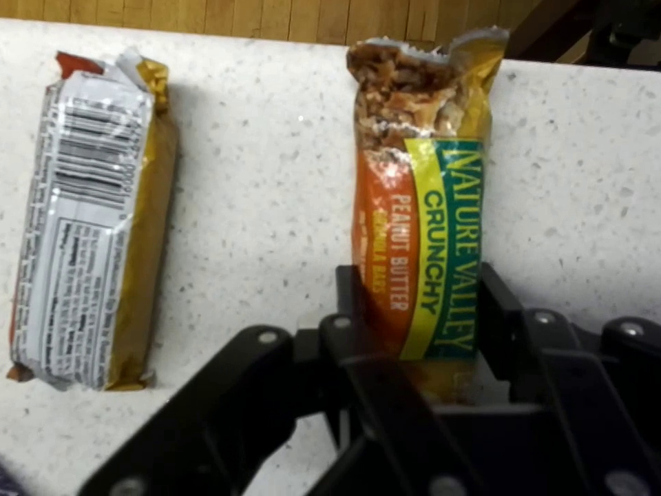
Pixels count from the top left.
Camera-to-point at column 523, row 247 range?
17.3 centimetres
Which is farther away in this picture, the point at column 405, row 247 or the point at column 538, row 388?
the point at column 405, row 247
When you look at this photo, can you tell me which of the two, the point at column 144, row 468 or the point at column 648, row 96, is positioned farther away from the camera that took it?
the point at column 648, row 96
How far from the camera would you say the countertop at column 262, row 173 is?
17.8 centimetres
Depth reading at the point at column 119, row 238?
15.9 centimetres
